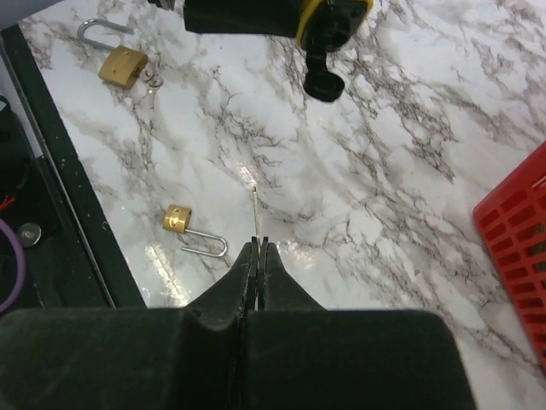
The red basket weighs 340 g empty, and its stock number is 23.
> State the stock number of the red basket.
Stock number 23
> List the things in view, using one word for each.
Padlocks, basket, gripper, countertop
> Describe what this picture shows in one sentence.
A dark gripper points over a white and grey marbled surface with two open brass padlocks on it, a red basket on the right and a black and yellow object at the top.
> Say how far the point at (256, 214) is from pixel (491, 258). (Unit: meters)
About 0.266 m apart.
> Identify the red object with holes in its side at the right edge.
It is a red plastic basket.
